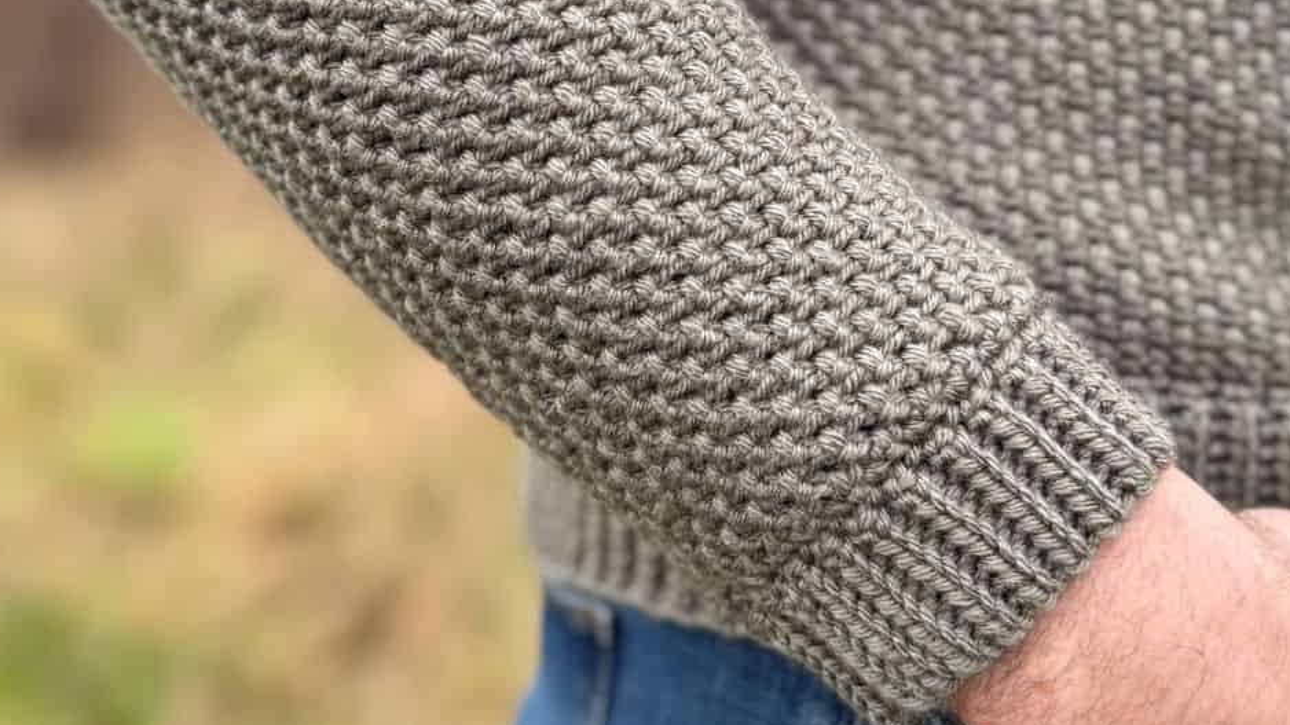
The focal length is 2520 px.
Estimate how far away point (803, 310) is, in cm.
53.6
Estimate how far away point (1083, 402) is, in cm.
55.0
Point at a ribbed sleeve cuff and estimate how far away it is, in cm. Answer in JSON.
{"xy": [971, 530], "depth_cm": 54.2}
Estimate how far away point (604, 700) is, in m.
0.67
